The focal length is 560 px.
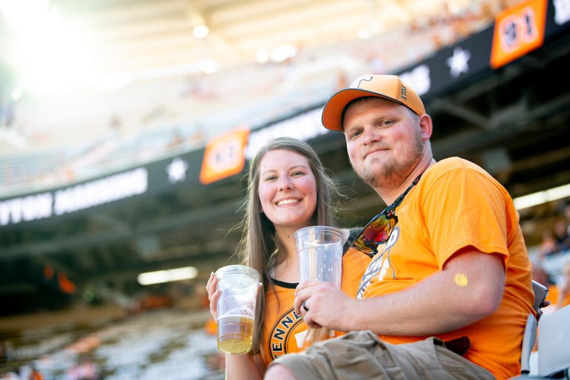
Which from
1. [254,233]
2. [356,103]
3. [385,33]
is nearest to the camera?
[356,103]

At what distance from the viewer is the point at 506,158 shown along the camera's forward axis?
884 centimetres

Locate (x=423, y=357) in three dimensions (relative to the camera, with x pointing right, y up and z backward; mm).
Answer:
(308, -371, -1237)

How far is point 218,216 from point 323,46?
16.3 ft

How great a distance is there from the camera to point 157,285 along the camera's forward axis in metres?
17.6

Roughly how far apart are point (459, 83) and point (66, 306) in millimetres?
14417

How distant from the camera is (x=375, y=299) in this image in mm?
1353

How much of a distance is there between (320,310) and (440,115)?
8.99 metres

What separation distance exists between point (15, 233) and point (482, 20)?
1157cm

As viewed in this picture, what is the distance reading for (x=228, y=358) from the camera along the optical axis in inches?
75.9

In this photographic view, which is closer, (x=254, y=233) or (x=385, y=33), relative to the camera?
(x=254, y=233)

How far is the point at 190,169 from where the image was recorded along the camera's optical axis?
9836 mm

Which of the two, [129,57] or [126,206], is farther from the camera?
[129,57]

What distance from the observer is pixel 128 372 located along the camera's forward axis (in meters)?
10.8

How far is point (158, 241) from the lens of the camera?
13008 mm

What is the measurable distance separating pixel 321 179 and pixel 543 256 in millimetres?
6223

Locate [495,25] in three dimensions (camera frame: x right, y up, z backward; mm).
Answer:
(2509, 1964, -6641)

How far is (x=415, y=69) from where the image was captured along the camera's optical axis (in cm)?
757

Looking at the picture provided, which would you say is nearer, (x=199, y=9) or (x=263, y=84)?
(x=263, y=84)

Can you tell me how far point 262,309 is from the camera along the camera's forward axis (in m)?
2.03

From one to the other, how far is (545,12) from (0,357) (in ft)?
42.7

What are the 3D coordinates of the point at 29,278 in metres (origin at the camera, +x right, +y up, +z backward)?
(-6.77, -2.33, -14.75)

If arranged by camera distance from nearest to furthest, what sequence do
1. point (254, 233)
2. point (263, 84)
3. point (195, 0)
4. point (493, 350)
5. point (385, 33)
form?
1. point (493, 350)
2. point (254, 233)
3. point (385, 33)
4. point (263, 84)
5. point (195, 0)
